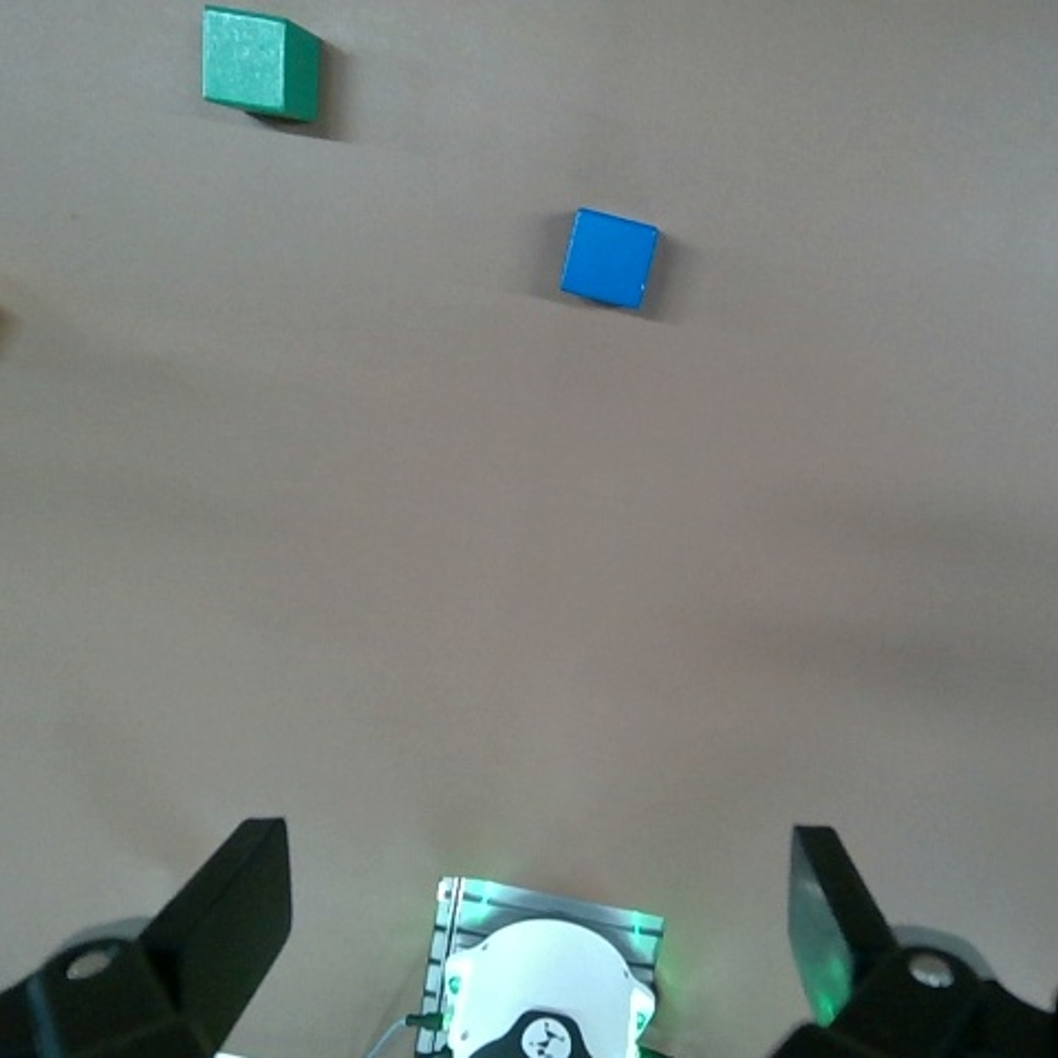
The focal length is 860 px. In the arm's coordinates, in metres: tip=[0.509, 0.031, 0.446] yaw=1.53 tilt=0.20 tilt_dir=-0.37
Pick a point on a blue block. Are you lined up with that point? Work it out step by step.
Blue block: at (613, 256)
Going straight down, the gripper lands at: (626, 421)
Error right in the picture ~ -0.005 m
Error up in the picture ~ 0.109 m
Picture right, in the arm's axes = (cos(yaw), sin(yaw)) = (cos(1.53), sin(1.53)) = (0.041, 0.999)
Picture up, in the arm's axes = (-sin(yaw), cos(yaw)) = (-0.999, 0.041)
Move = error right * picture right + error up * picture up = -0.005 * (0.041, 0.999) + 0.109 * (-0.999, 0.041) = (-0.109, -0.001) m
Target = tip + move = (0.509, 0.031) + (-0.109, -0.001) = (0.400, 0.030) m
Distance to move = sqrt((-0.109)**2 + (-0.001)**2) = 0.109 m
Lined up (within 0.02 m)? 0.109 >= 0.02, so no
